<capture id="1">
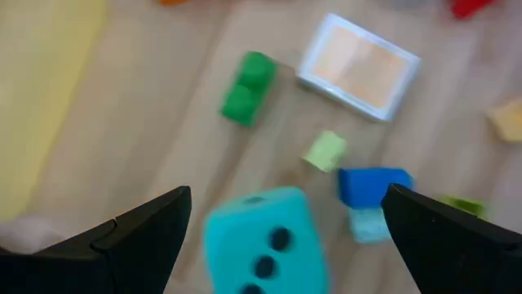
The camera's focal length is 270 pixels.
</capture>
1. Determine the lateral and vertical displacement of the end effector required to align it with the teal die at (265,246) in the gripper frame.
Roughly 9 mm to the left and 66 mm down.
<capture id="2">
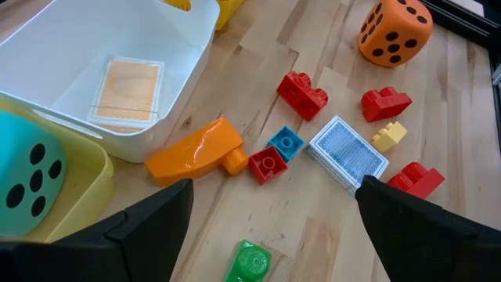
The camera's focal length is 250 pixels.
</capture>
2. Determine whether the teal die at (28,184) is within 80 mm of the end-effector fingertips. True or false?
False.
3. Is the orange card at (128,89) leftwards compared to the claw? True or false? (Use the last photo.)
True.
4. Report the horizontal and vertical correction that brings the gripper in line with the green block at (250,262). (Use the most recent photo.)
12 mm to the left and 116 mm down should do it.
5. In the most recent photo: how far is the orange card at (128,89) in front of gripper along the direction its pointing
182 mm along the approach axis.
